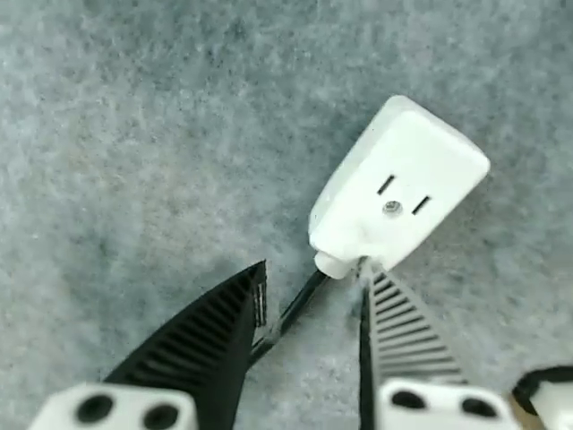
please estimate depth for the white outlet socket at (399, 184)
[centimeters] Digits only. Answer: 11.0
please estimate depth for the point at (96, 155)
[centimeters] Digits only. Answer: 13.9
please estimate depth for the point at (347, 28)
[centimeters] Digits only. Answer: 11.6
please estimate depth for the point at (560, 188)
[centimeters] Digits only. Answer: 12.2
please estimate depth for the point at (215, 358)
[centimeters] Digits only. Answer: 9.1
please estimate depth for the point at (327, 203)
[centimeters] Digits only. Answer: 12.0
